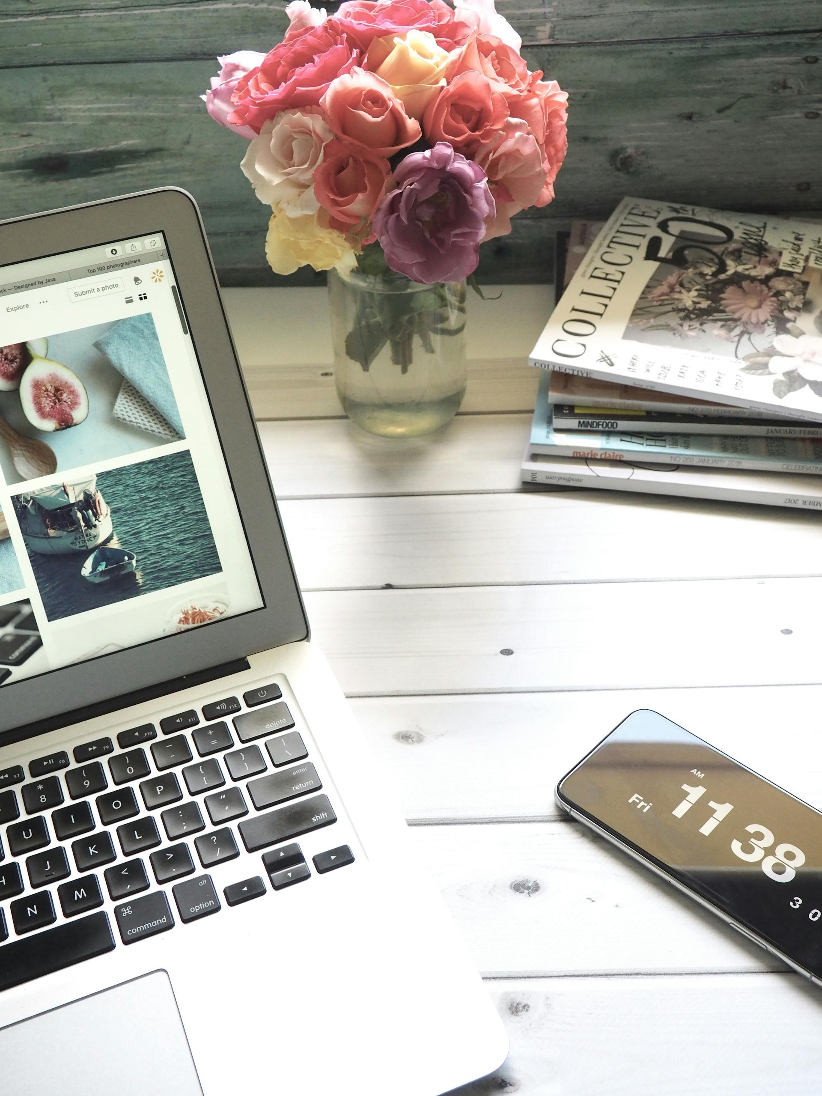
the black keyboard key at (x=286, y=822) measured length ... 1.6 inches
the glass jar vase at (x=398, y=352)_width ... 3.8 inches
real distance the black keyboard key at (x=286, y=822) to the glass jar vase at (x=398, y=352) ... 12.9 inches
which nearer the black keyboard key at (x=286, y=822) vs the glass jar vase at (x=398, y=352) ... The black keyboard key
